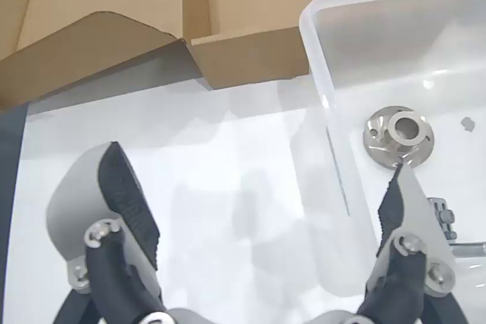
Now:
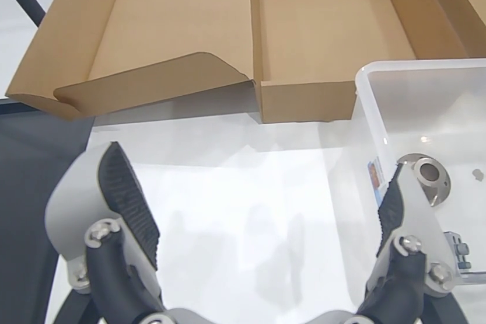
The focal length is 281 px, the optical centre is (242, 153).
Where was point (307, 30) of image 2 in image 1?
out of view
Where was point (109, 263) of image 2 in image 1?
on the gripper
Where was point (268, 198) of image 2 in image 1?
[221, 176]
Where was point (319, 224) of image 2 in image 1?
[280, 200]
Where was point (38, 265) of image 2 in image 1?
hidden
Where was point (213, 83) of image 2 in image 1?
[138, 50]
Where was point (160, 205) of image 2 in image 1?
hidden
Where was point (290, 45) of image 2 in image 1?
out of view
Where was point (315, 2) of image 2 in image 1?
out of view
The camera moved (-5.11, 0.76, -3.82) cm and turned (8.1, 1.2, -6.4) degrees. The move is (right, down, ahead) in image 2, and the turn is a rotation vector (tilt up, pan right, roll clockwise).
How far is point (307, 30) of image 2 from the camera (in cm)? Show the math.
In image 1: out of view, so can't triangulate
Estimated depth ≈ 37.0 cm
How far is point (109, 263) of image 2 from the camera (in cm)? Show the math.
In image 1: it moves with the camera, so can't triangulate
Estimated depth ≈ 7.5 cm
